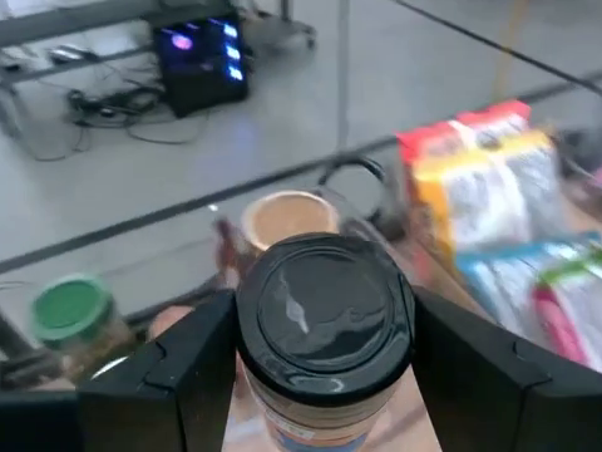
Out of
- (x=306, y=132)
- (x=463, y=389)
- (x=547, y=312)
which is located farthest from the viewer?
(x=306, y=132)

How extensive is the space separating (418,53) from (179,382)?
3043 mm

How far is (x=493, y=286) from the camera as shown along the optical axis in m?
0.280

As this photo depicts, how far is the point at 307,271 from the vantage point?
0.097 metres

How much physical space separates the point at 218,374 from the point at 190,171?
6.231 ft

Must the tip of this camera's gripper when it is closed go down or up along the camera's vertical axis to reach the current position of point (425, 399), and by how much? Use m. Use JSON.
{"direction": "down", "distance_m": 0.019}

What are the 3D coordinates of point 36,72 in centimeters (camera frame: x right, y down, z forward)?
(-148.7, -86.6, 219.9)

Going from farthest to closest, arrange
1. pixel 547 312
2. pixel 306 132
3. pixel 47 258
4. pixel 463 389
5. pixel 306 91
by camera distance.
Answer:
pixel 306 91 > pixel 306 132 > pixel 47 258 > pixel 547 312 > pixel 463 389

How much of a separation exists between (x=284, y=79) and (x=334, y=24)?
98.4 cm

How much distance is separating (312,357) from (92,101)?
8.760 feet

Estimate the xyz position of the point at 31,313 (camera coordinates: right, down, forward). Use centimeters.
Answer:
(-14.8, 4.8, 21.4)

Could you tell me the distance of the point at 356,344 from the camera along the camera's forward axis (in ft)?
0.282

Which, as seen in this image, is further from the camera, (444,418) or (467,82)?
(467,82)

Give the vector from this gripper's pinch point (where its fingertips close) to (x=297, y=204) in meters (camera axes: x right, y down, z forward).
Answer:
(-0.007, -0.034, 0.155)

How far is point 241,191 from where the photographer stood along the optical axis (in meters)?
1.779

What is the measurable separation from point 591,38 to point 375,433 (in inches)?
138.02

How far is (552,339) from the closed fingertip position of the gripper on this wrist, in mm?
187

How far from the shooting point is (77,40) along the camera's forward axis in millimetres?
2386

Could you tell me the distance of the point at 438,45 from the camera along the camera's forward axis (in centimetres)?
284.3

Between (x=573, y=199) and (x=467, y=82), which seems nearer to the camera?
(x=573, y=199)

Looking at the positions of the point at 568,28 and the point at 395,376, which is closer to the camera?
the point at 395,376

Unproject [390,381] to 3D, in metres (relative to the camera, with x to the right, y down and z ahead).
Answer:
(0.018, 0.032, 0.084)

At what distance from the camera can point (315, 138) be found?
6.747 feet

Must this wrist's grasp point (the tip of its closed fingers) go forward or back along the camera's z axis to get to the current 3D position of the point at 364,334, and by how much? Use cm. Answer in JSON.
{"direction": "back", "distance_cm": 2.3}

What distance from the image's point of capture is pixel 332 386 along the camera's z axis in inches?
3.22

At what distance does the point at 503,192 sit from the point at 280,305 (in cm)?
25.3

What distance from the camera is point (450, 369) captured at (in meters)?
0.082
